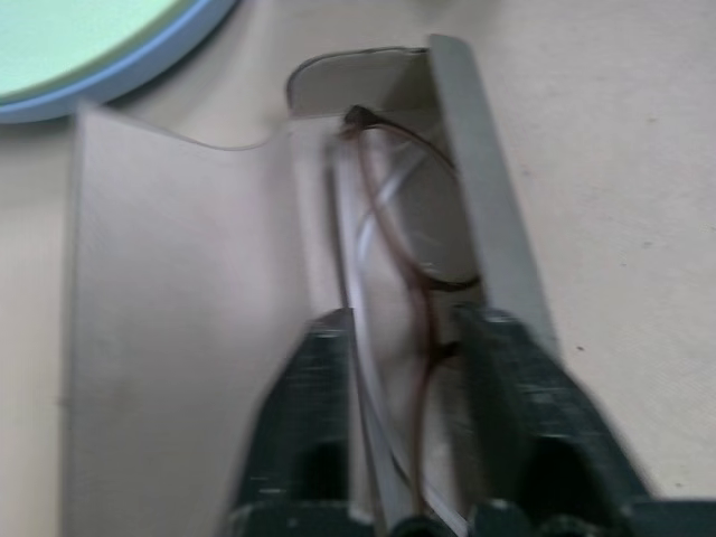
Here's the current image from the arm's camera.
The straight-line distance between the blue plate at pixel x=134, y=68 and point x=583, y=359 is 17.5 cm.
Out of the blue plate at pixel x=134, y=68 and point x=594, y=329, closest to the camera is point x=594, y=329.
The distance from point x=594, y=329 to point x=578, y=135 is 6.5 cm.
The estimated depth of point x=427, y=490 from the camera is 12.0 cm.
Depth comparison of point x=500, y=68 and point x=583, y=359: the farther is point x=500, y=68.
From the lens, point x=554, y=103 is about 14.9 cm away.
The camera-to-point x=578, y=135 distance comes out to 14.6 cm.
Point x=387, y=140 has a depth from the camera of 15.5 cm.
